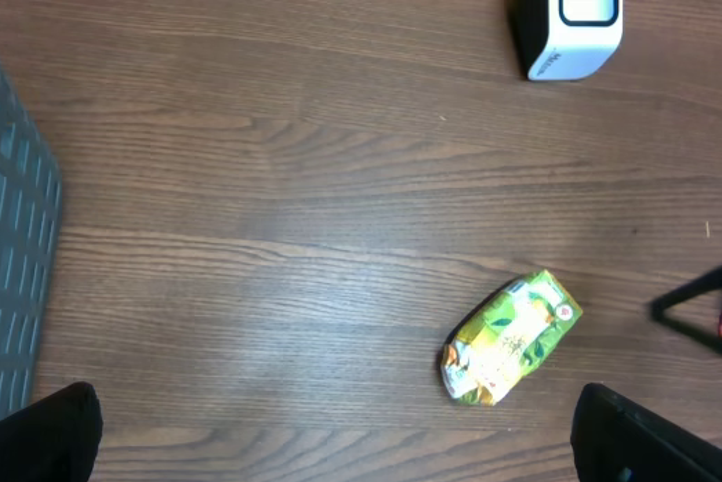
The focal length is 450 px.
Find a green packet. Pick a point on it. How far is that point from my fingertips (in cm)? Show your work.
Where the fingertips would meet: pixel (324, 408), depth ~ 9.5 cm
Green packet: pixel (503, 343), depth ~ 38.8 cm
Ahead = object depth - fingertip depth = 38.8 - 9.5 = 29.3 cm
Right of the fingertips ~ 15.2 cm
Down from the fingertips ~ 4.7 cm
Straight-line distance = sqrt(ahead**2 + right**2 + down**2) = sqrt(29.3**2 + 15.2**2 + 4.7**2) = 33.3 cm
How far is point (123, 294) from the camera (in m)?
0.377
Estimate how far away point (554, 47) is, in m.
0.455
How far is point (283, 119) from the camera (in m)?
0.439
